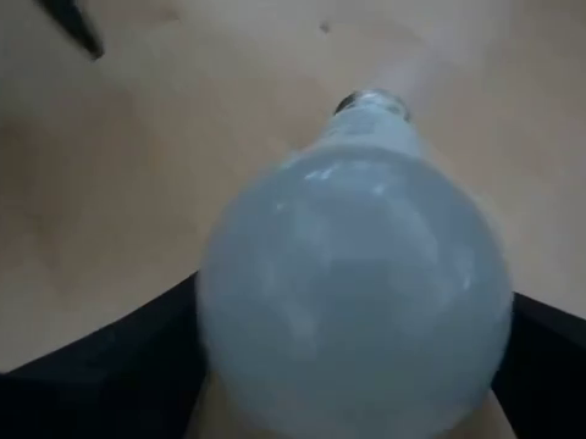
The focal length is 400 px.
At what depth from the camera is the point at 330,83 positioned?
0.146m

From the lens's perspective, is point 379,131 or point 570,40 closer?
point 379,131

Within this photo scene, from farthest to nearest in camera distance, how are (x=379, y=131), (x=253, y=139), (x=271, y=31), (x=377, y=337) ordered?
(x=271, y=31) > (x=253, y=139) > (x=379, y=131) > (x=377, y=337)

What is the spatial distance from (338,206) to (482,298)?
3.3cm

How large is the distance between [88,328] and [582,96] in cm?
18.0

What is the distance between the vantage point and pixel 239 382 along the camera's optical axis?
7.4 cm

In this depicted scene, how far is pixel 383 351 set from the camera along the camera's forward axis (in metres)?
0.069

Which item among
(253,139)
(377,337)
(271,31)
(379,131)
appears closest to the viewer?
(377,337)

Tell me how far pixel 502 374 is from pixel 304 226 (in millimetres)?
57

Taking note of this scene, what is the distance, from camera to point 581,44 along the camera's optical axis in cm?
16.4

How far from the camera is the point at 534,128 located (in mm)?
135

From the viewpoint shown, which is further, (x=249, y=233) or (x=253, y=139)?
(x=253, y=139)

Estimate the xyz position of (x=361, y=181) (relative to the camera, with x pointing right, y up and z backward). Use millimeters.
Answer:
(13, 7, -74)

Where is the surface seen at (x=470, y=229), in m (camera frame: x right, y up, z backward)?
(0.035, -0.002, -0.077)

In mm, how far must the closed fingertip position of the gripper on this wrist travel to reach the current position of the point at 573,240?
69

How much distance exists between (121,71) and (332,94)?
7.9cm

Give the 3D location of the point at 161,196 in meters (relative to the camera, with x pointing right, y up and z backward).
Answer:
(-0.038, 0.007, -0.116)

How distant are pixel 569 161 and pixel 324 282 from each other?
10.6 cm

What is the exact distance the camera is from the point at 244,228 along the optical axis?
78 millimetres

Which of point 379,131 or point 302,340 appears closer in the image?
point 302,340

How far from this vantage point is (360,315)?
69mm

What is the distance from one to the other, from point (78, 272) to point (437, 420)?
90mm

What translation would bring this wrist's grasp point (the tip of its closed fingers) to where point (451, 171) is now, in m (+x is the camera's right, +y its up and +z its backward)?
(0.038, 0.034, -0.014)

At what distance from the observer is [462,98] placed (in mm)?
143

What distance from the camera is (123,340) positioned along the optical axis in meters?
0.068

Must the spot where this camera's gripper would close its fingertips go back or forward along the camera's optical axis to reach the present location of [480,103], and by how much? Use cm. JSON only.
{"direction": "forward", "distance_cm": 3.3}

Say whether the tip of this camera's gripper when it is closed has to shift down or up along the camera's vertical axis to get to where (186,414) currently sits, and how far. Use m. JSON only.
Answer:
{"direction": "down", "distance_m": 0.024}
